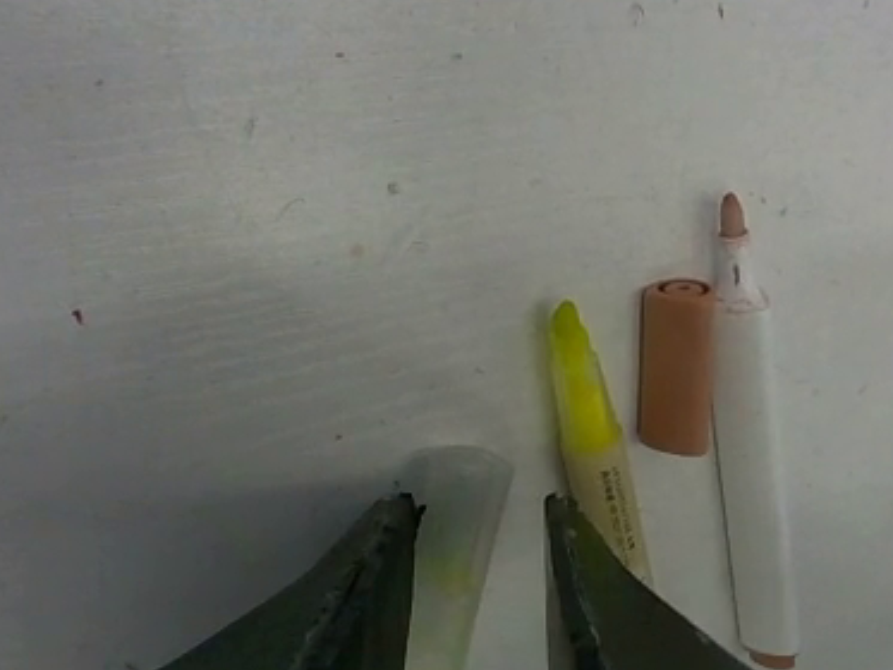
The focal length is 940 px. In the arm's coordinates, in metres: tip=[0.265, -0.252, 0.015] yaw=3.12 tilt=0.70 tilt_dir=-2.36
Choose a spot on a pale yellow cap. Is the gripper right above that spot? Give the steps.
Pale yellow cap: pixel (458, 563)
Where the gripper would land: (463, 484)
Gap right in the image ≈ -0.002 m
Gap up in the image ≈ -0.014 m
Image right, in the arm's axes = (cos(yaw), sin(yaw)) = (cos(3.12), sin(3.12)) = (-1.000, 0.022)
Image up, in the arm's axes = (-sin(yaw), cos(yaw)) = (-0.022, -1.000)
Move = gap right × image right + gap up × image up = -0.002 × (-1.000, 0.022) + (-0.014) × (-0.022, -1.000) = (0.002, 0.014) m
Goal = tip + move = (0.265, -0.252) + (0.002, 0.014) = (0.267, -0.238) m
Distance to move = √(0.002² + 0.014²) = 0.014 m
Lined up (within 0.02 m)? 0.014 < 0.02, so yes
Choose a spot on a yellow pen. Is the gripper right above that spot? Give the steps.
Yellow pen: pixel (592, 443)
Where the gripper would land: (463, 484)
Gap right in the image ≈ 0.022 m
Gap up in the image ≈ 0.004 m
Image right, in the arm's axes = (cos(yaw), sin(yaw)) = (cos(3.12), sin(3.12)) = (-1.000, 0.022)
Image up, in the arm's axes = (-sin(yaw), cos(yaw)) = (-0.022, -1.000)
Move = gap right × image right + gap up × image up = 0.022 × (-1.000, 0.022) + 0.004 × (-0.022, -1.000) = (-0.022, -0.004) m
Goal = tip + move = (0.265, -0.252) + (-0.022, -0.004) = (0.243, -0.256) m
Distance to move = √((-0.022)² + (-0.004)²) = 0.022 m
Lined up (within 0.02 m)? 0.022 ≥ 0.02, so no
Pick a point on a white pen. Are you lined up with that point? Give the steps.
White pen: pixel (750, 491)
Where the gripper would land: (463, 484)
Gap right in the image ≈ 0.060 m
Gap up in the image ≈ -0.016 m
Image right, in the arm's axes = (cos(yaw), sin(yaw)) = (cos(3.12), sin(3.12)) = (-1.000, 0.022)
Image up, in the arm's axes = (-sin(yaw), cos(yaw)) = (-0.022, -1.000)
Move = gap right × image right + gap up × image up = 0.060 × (-1.000, 0.022) + (-0.016) × (-0.022, -1.000) = (-0.060, 0.017) m
Goal = tip + move = (0.265, -0.252) + (-0.060, 0.017) = (0.205, -0.235) m
Distance to move = √((-0.060)² + 0.017²) = 0.062 m
Lined up (within 0.02 m)? 0.062 ≥ 0.02, so no
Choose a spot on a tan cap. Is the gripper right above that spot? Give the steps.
Tan cap: pixel (676, 364)
Where the gripper would land: (463, 484)
Gap right in the image ≈ 0.039 m
Gap up in the image ≈ 0.017 m
Image right, in the arm's axes = (cos(yaw), sin(yaw)) = (cos(3.12), sin(3.12)) = (-1.000, 0.022)
Image up, in the arm's axes = (-sin(yaw), cos(yaw)) = (-0.022, -1.000)
Move = gap right × image right + gap up × image up = 0.039 × (-1.000, 0.022) + 0.017 × (-0.022, -1.000) = (-0.039, -0.016) m
Goal = tip + move = (0.265, -0.252) + (-0.039, -0.016) = (0.226, -0.268) m
Distance to move = √((-0.039)² + (-0.016)²) = 0.042 m
Lined up (within 0.02 m)? 0.042 ≥ 0.02, so no
